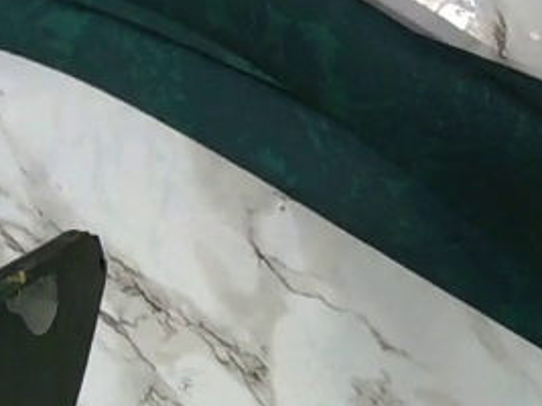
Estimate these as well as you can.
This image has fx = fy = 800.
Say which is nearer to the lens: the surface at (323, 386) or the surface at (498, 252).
The surface at (498, 252).
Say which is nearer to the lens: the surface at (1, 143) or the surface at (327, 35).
The surface at (327, 35).
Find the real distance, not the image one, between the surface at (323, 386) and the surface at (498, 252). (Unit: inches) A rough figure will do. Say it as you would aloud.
Three inches.
